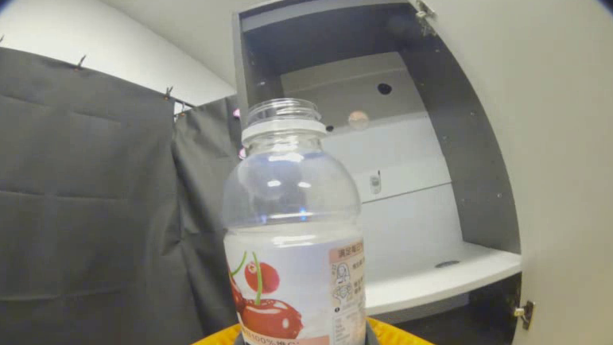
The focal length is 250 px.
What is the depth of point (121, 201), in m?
0.820
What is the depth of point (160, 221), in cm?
93.6
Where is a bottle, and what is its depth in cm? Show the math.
Location: (289, 203)
Edges: (227, 263), (363, 252)
Apparent size = √((363 − 227)² + (263 − 252)²) = 136 px
Physical size ≈ 5.4 cm
Depth = focal length × physical size / apparent size = 250 × 5.4 / 136 = 9.9 cm
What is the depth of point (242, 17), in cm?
41.7
